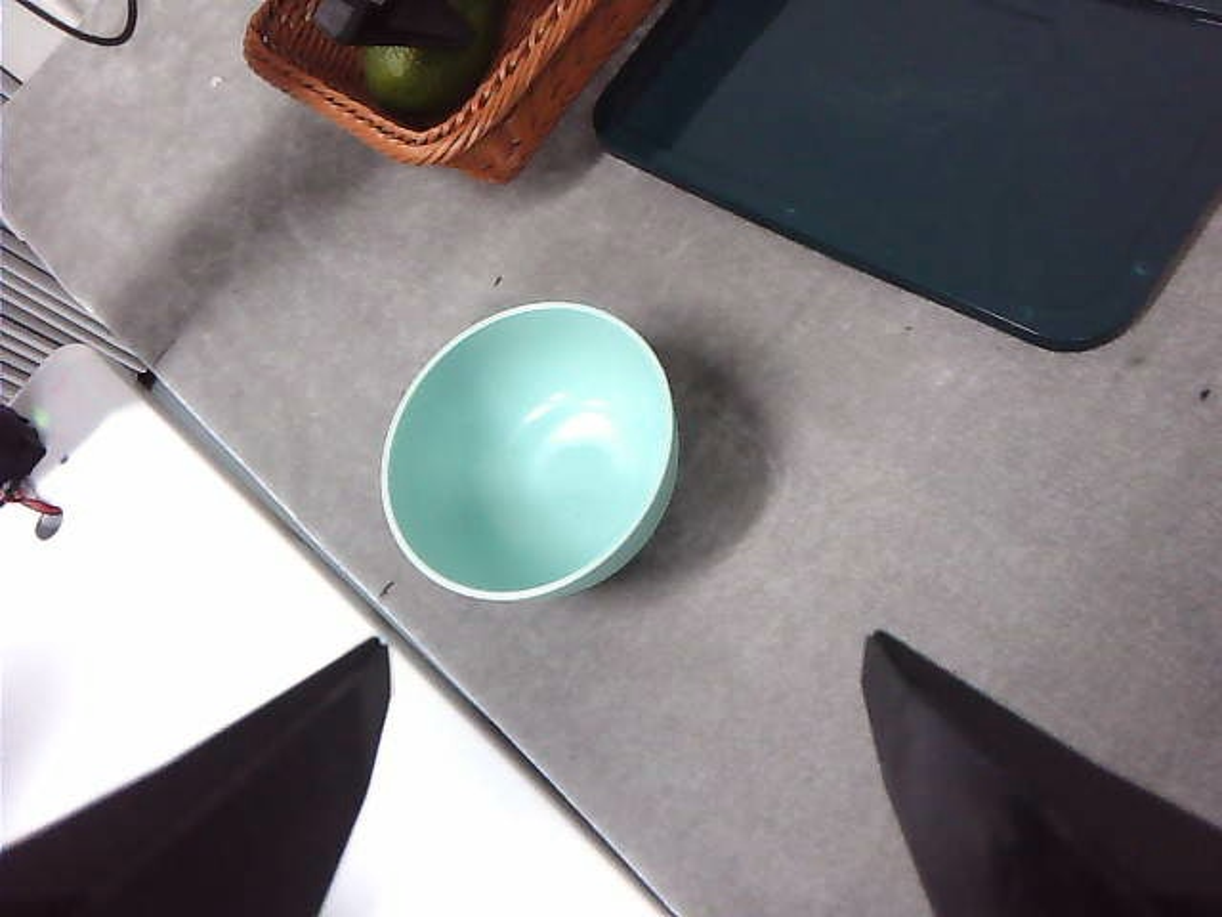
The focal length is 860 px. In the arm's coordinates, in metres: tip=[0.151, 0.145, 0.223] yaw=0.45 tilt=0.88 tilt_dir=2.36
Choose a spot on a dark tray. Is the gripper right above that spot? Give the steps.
Dark tray: at (917, 134)
Going straight down, the gripper lands at: (848, 781)
Error right in the image ~ 0.058 m
Error up in the image ~ 0.258 m
Image right, in the arm's axes = (cos(yaw), sin(yaw)) = (cos(0.45), sin(0.45)) = (0.900, 0.435)
Image up, in the arm's axes = (-sin(yaw), cos(yaw)) = (-0.435, 0.900)
Move = error right * image right + error up * image up = 0.058 * (0.900, 0.435) + 0.258 * (-0.435, 0.900) = (-0.060, 0.257) m
Goal = tip + move = (0.151, 0.145) + (-0.060, 0.257) = (0.091, 0.402) m
Length of the move = sqrt((-0.060)**2 + 0.257**2) = 0.264 m
Lined up (within 0.02 m)? 0.264 >= 0.02, so no
